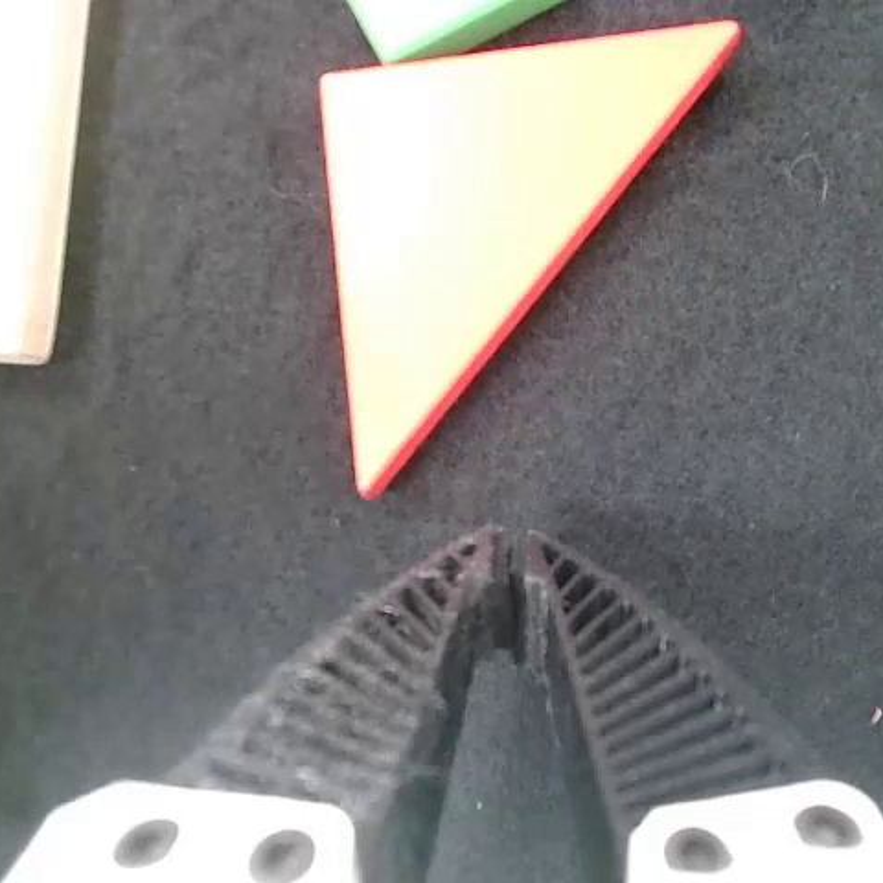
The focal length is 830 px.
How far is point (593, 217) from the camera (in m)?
0.132
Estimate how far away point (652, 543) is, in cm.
13.8
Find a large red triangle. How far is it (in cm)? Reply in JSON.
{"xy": [486, 203], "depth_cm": 13.1}
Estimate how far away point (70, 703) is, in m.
0.139
